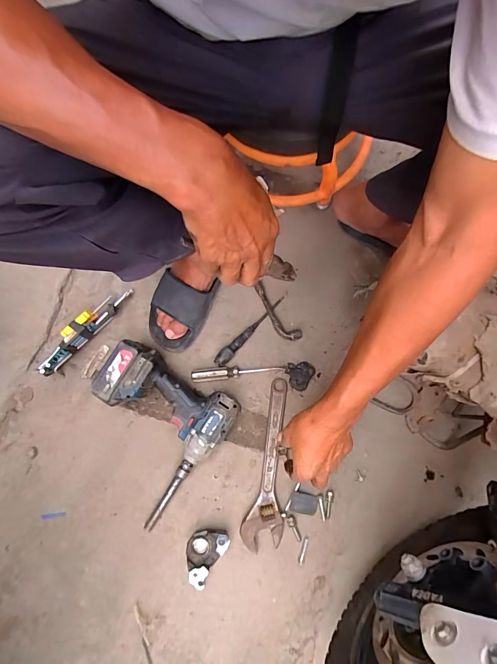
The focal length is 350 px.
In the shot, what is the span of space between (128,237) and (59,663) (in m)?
0.68

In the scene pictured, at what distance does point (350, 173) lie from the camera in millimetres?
682

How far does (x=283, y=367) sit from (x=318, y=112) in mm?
417

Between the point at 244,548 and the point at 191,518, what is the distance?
0.10m

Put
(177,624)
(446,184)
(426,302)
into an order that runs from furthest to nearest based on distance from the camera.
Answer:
(177,624) → (426,302) → (446,184)

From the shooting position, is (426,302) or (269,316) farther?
(269,316)

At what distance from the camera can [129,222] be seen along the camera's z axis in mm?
424

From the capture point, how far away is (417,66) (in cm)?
36.5

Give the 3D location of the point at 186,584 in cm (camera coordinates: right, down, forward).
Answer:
(-10.3, 41.8, 57.3)

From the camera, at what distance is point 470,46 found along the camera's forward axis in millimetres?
214

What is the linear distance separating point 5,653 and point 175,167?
785mm

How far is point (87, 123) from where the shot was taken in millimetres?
243

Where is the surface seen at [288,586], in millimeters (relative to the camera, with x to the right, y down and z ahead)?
(66, 423, 574)

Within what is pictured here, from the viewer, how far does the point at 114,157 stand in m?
0.26

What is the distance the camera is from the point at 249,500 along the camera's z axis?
606mm

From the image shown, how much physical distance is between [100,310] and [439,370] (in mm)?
589

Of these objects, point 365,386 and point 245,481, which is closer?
point 365,386

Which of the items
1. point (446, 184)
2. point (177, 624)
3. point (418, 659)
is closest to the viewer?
point (446, 184)

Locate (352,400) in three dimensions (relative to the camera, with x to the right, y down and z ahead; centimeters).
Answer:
(11.6, 7.6, 38.4)

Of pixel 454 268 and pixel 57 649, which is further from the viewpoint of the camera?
pixel 57 649

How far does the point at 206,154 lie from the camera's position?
0.859ft

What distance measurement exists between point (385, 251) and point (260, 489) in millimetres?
516

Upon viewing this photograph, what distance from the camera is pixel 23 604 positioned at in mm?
575
